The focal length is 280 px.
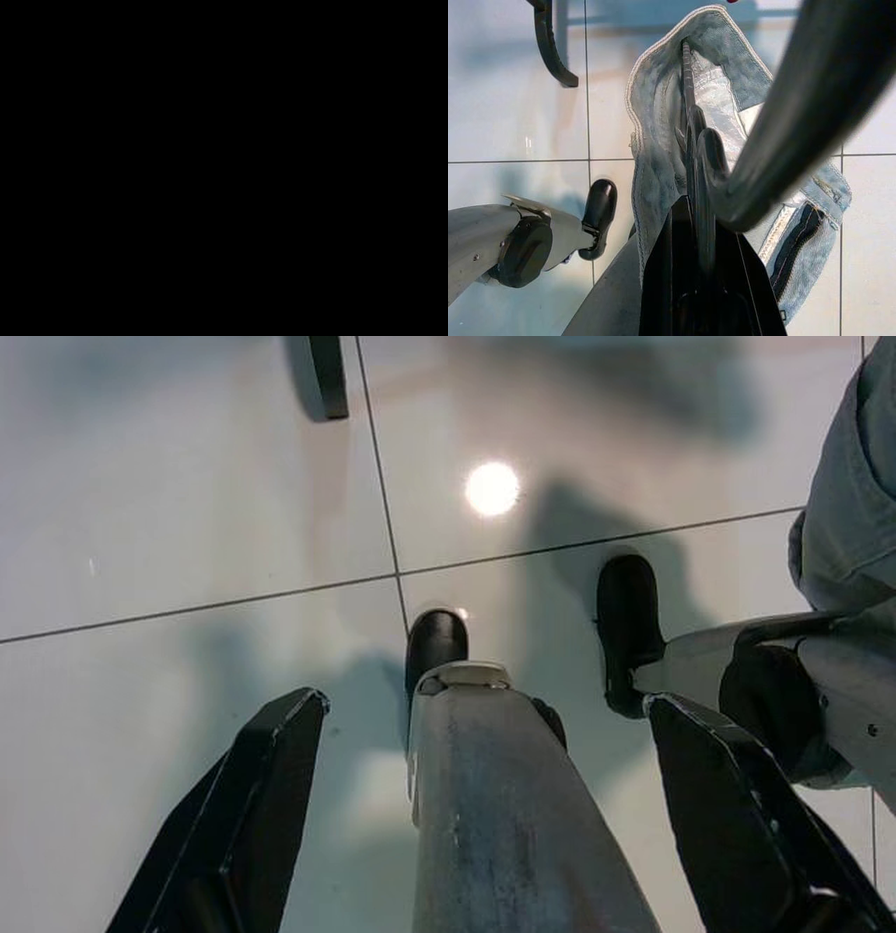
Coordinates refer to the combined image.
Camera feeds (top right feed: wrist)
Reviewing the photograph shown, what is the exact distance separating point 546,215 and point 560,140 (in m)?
0.315

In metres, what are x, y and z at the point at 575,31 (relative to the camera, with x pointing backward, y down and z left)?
(-0.633, -0.301, 0.218)

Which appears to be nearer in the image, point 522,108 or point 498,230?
point 498,230

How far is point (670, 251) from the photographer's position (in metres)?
0.074

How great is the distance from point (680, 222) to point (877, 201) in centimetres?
68.8

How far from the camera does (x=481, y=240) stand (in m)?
0.269

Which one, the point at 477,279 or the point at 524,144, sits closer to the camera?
the point at 477,279

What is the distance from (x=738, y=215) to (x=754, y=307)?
0.021 meters

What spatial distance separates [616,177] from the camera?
0.641 meters

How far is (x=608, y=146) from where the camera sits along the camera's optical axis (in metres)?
0.640

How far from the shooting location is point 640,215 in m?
0.112

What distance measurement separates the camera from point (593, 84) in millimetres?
636

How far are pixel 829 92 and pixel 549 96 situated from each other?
690 mm

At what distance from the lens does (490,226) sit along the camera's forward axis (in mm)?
285

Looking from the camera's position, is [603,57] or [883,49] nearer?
[883,49]

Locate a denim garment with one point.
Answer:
(659, 140)

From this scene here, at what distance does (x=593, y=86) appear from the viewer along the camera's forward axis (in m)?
0.636

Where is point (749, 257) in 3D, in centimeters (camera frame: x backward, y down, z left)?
(-7.4, 2.5, -2.1)

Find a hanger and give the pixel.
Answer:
(709, 168)
